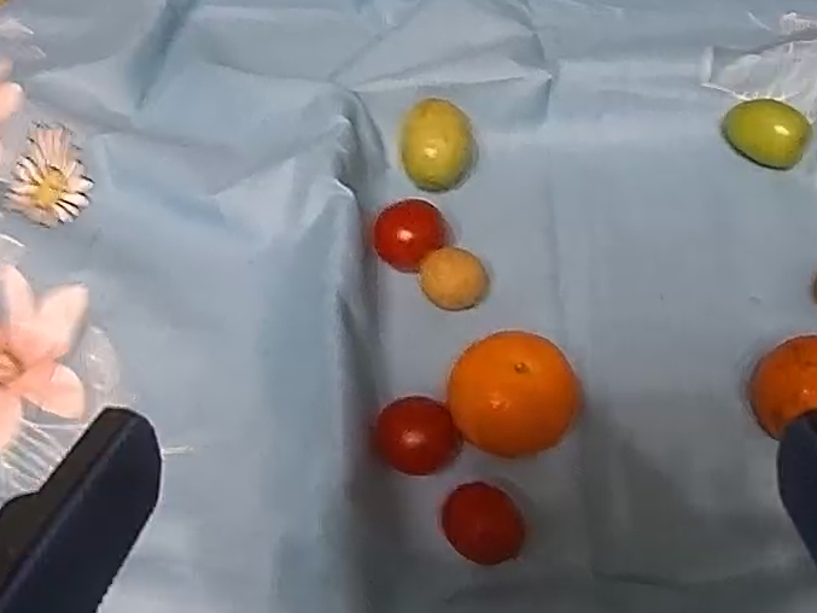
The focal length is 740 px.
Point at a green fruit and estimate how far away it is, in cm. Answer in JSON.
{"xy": [759, 127], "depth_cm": 35.8}
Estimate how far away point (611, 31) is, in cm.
43.9
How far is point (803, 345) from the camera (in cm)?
25.3
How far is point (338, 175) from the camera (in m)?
0.317
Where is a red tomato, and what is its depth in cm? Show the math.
Position in the image: (416, 437)
Edge pixels: (387, 405), (445, 464)
Size in the image = sqrt((445 - 387)^2 + (464 - 405)^2) = 83 px
Physical size ≈ 2.9 cm
Depth = focal length * physical size / size in the image = 740 * 2.9 / 83 = 25.9 cm
